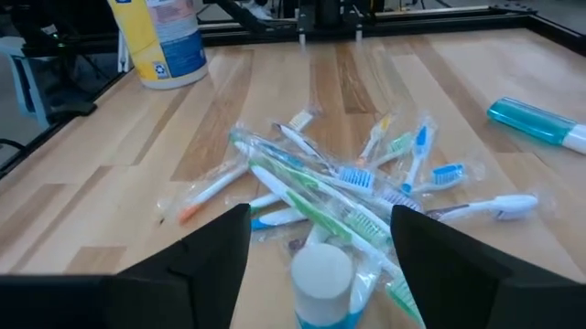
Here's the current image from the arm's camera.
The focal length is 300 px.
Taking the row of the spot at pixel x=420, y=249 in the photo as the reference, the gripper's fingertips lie above it.
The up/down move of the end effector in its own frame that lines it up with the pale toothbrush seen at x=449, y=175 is 3.6cm down.
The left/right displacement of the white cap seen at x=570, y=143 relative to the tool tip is 24.3cm to the right.
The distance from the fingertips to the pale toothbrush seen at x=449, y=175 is 17.6cm.
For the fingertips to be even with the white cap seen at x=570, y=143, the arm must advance 16.5cm.
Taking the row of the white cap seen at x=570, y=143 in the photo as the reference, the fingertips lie below it.
